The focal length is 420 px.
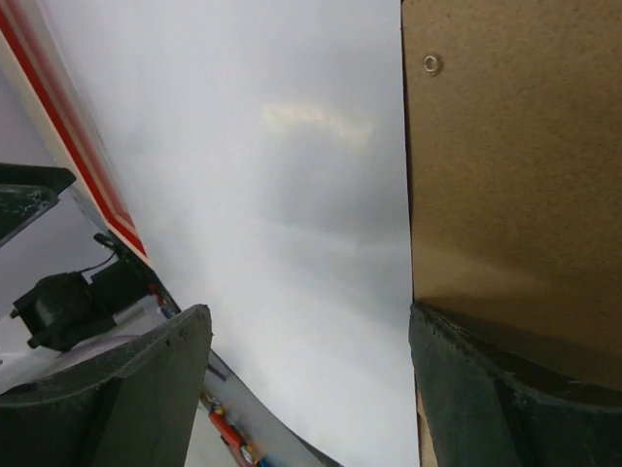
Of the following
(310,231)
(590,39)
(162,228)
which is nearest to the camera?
(590,39)

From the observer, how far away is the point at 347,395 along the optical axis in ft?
0.768

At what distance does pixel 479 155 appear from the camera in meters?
0.101

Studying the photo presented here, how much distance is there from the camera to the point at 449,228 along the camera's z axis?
0.120m

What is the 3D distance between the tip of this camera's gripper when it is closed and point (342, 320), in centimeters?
5.2

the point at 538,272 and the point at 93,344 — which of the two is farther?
the point at 93,344

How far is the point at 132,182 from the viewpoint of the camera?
35.8 centimetres

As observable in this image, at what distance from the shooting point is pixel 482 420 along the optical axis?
0.082 metres

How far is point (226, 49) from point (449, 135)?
3.73 inches

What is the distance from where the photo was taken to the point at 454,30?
9.0 centimetres

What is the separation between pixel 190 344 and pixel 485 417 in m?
0.078

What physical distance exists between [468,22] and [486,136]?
2.5cm

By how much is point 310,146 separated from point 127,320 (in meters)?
0.525

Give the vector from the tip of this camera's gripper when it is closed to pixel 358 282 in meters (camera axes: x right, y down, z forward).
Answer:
(0.020, -0.008, 0.022)

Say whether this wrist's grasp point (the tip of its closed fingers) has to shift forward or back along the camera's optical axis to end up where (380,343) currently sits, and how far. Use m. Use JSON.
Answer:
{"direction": "forward", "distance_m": 0.032}

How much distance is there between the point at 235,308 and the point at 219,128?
15.6 centimetres

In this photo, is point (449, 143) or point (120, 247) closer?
point (449, 143)

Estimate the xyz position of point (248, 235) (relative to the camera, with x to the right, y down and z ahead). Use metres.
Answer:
(-0.034, 0.001, 0.229)

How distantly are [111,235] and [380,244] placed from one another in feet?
1.800

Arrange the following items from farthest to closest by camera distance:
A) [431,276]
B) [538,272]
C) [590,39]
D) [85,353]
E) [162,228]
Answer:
[85,353] > [162,228] > [431,276] > [538,272] > [590,39]

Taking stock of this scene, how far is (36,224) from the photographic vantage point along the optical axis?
0.752m

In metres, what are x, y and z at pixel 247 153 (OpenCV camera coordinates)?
(-0.028, -0.035, 0.185)

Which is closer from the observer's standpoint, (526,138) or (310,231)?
(526,138)

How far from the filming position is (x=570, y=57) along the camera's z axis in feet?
0.250

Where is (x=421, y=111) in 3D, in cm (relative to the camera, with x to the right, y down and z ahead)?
(2.8, -3.1, 10.7)

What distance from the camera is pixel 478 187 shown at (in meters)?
0.106

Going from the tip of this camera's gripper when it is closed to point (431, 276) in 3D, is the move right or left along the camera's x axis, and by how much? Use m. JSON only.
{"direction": "right", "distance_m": 0.040}
